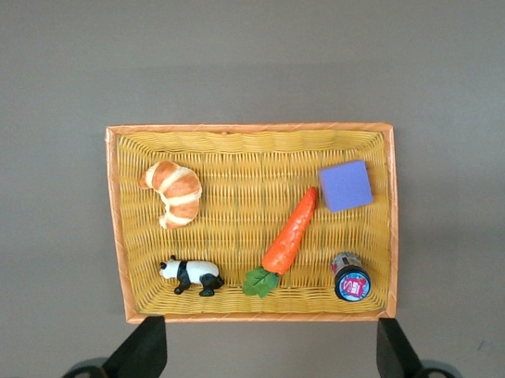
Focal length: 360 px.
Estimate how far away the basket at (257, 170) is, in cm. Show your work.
True size ≈ 39.7 cm
Edge pixels: (113, 224), (396, 221)
Size in the image = √((396 - 113)² + (224 - 221)²) = 283 px
Distance = focal length · true size / size in the image = 360 · 39.7 / 283 = 50.5 cm
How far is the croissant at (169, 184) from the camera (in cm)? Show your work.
True size ≈ 9.6 cm
Edge pixels: (158, 162), (189, 221)
Size in the image = √((189 - 158)² + (221 - 162)²) = 67 px
Distance = focal length · true size / size in the image = 360 · 9.6 / 67 = 51.6 cm
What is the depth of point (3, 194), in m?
0.554
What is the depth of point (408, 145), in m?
0.554
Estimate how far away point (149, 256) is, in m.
0.555
